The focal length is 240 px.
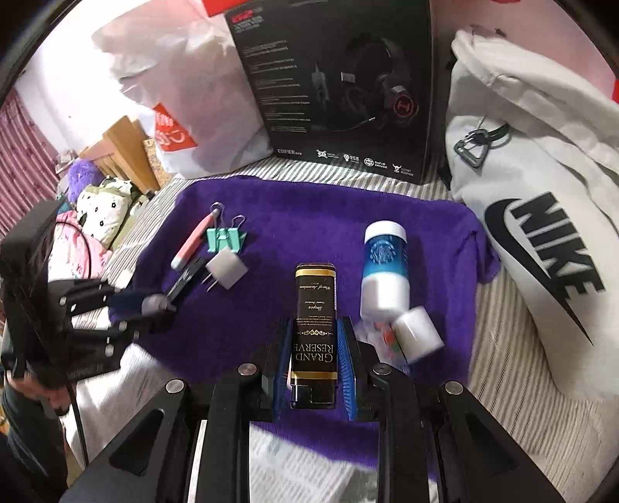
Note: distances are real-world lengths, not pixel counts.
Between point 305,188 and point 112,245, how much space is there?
0.986m

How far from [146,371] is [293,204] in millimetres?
246

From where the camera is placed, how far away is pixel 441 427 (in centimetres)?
5.3

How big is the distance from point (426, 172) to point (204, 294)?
278mm

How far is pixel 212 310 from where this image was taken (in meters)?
0.211

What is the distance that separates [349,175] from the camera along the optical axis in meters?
0.278

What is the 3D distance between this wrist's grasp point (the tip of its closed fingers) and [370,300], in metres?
0.047

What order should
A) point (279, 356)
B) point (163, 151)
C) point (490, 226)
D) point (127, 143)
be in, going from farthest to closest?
1. point (127, 143)
2. point (163, 151)
3. point (490, 226)
4. point (279, 356)

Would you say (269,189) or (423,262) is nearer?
(423,262)

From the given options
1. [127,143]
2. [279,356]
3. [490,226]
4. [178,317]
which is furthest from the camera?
[127,143]

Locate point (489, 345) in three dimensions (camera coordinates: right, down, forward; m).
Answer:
(0.144, 0.067, 0.150)

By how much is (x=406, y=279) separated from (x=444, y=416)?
114 mm

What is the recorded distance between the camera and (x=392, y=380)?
0.225 feet

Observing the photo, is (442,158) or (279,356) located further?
(442,158)

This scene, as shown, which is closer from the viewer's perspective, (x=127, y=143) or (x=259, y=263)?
(x=259, y=263)

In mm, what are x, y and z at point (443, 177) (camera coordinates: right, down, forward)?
(157, -106, 247)

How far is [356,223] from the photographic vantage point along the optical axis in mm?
222

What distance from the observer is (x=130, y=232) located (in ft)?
1.075

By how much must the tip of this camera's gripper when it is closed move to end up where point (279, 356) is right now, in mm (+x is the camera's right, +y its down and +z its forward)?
(-14, -2, -46)

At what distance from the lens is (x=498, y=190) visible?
14.5 centimetres

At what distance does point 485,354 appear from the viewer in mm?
147

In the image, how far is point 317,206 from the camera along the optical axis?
23.2 centimetres

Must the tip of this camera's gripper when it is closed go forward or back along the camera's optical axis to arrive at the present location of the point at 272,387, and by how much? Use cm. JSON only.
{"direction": "back", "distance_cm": 6.0}

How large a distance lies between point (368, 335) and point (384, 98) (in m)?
0.211

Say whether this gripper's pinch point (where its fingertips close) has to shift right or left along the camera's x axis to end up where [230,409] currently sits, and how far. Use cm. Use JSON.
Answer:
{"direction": "left", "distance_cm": 2.4}

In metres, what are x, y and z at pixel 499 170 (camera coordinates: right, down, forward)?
(0.151, -0.076, 0.140)

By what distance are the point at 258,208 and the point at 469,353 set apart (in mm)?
244
